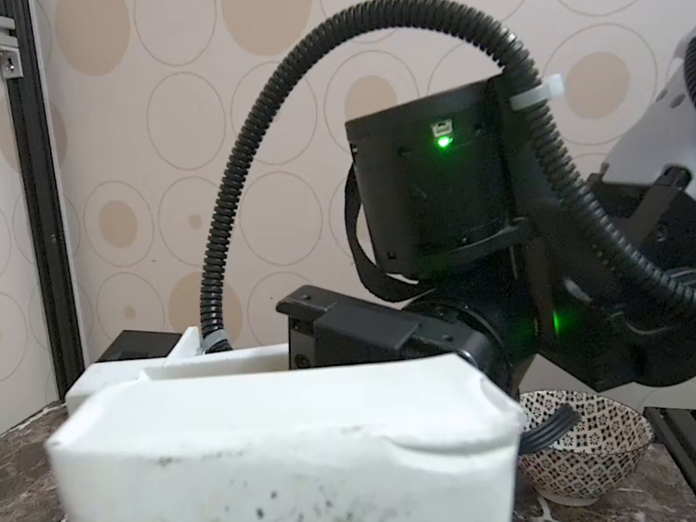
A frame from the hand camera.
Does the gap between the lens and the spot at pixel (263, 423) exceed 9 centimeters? No
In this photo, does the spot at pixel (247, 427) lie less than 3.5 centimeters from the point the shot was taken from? No
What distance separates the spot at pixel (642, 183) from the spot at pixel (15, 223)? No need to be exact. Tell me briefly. Around 70 centimeters.
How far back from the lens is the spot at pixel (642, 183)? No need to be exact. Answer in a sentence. The camera is 25 centimeters from the spot at pixel (642, 183).
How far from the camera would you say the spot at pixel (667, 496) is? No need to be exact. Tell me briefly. Roughly 49 centimeters from the viewpoint.
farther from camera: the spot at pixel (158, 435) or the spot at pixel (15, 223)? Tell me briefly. The spot at pixel (15, 223), by depth.
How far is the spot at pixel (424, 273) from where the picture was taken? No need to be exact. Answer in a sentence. I'd estimate 22 centimeters.
